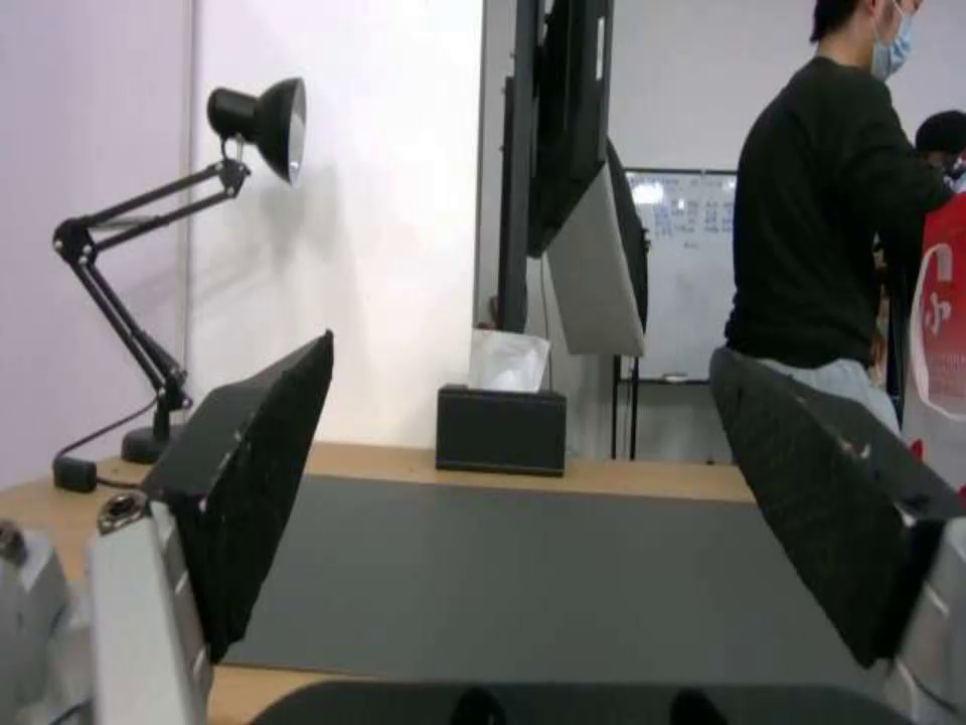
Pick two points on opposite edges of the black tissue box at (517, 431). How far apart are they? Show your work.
True size ≈ 19.6 cm
Opposite edges: (437, 426), (564, 435)
Apparent size = √((564 − 437)² + (435 − 426)²) = 127 px
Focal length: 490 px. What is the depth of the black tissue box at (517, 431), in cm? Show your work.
Distance from the camera = focal length × true size / apparent size = 490 × 19.6 / 127 = 75.6 cm
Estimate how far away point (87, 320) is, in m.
0.882
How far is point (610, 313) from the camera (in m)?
2.024
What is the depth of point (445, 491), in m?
0.633
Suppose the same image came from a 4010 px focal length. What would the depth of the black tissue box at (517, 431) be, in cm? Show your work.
Distance from the camera = focal length × true size / apparent size = 4010 × 19.6 / 127 = 618.9 cm
